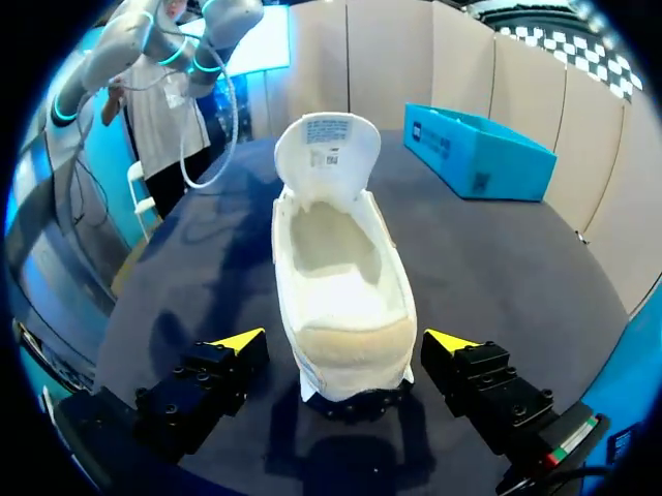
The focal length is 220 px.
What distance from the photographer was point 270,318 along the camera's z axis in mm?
210

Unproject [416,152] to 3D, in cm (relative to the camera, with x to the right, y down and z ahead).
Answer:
(19.8, -28.5, 53.9)

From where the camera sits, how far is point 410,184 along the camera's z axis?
16.11 inches

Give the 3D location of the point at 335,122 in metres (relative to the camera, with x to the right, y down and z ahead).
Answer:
(-0.007, -0.092, 0.133)

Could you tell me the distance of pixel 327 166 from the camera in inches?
6.52

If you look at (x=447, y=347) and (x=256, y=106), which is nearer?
(x=447, y=347)

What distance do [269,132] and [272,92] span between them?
40.3 centimetres

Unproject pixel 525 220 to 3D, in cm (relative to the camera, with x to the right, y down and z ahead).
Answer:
(36.9, -6.9, 32.9)

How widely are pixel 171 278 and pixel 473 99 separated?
232.1 cm

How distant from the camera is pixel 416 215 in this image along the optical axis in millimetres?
332

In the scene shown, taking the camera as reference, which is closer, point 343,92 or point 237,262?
point 237,262

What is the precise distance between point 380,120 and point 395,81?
388mm

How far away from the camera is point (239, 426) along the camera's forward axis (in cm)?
12.8

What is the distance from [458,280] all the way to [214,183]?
0.573 m

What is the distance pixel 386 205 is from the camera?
353 mm

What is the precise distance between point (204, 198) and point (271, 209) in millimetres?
211

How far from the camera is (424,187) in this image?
40.2 cm

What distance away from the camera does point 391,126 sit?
5.195 feet

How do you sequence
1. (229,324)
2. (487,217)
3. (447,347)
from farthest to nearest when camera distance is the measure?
(487,217), (229,324), (447,347)

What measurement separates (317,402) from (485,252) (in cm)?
28.5

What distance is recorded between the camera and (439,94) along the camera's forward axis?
1295mm

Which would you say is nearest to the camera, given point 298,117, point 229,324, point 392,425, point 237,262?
point 392,425

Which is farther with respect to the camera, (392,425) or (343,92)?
(343,92)
